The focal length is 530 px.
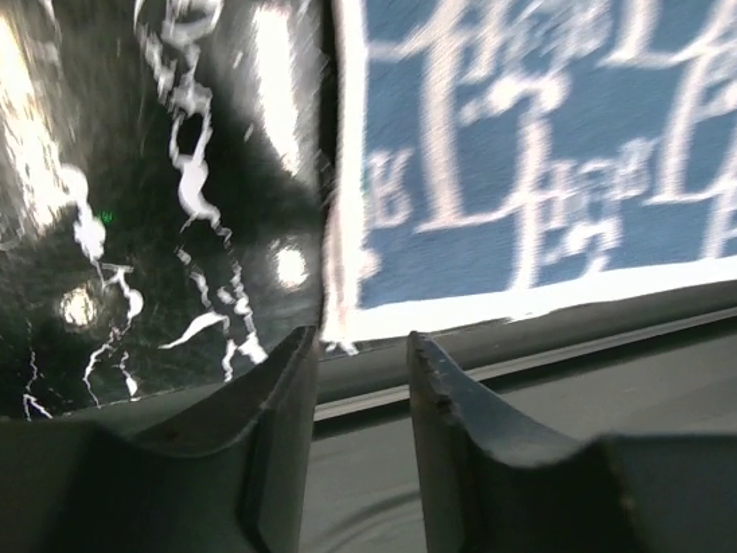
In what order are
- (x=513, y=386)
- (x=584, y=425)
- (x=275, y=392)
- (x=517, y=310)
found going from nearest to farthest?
(x=275, y=392) → (x=517, y=310) → (x=513, y=386) → (x=584, y=425)

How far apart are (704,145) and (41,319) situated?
269 millimetres

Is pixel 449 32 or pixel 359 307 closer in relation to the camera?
pixel 449 32

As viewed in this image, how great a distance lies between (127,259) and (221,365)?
52mm

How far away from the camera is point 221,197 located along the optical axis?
16.7 centimetres

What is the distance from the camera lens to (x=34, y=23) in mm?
132

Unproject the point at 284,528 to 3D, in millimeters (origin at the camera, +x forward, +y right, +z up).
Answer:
(86, -14, -42)

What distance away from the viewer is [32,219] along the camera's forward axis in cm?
15.1

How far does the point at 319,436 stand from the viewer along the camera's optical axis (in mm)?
224

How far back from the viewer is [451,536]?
0.063 meters

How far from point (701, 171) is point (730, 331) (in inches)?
4.70

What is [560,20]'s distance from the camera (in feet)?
0.592

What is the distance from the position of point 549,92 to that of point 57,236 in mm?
173

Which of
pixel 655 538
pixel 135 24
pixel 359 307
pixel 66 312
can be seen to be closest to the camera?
pixel 655 538

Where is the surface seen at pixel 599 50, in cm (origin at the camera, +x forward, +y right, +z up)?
(19.0, 8.5, 8.3)

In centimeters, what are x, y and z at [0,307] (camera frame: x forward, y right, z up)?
(15.8, -11.2, -0.9)

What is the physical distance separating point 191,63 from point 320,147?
0.046 metres

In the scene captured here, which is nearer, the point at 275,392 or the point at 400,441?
the point at 275,392

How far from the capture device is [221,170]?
16.4 centimetres

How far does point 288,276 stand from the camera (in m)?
0.187

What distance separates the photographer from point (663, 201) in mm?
234

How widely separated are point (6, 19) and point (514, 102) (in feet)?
0.508

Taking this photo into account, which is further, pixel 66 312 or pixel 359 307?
pixel 359 307
